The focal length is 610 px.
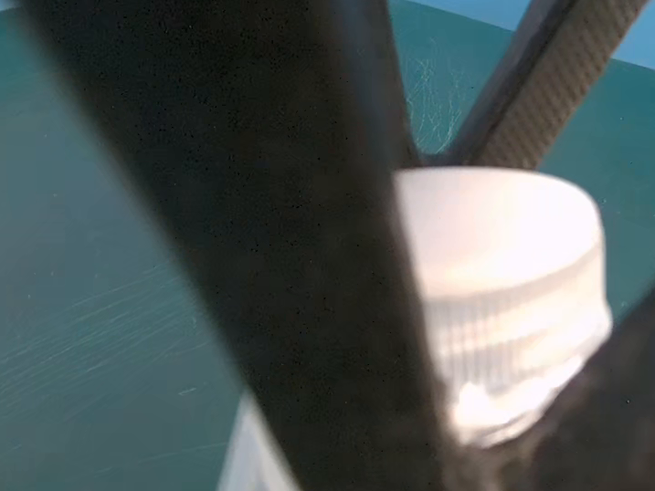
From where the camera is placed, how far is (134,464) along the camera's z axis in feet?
0.76

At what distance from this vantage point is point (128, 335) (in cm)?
27.6

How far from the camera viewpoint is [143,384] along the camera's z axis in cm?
25.8

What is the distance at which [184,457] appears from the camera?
23.4 centimetres

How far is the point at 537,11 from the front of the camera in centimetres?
6.6
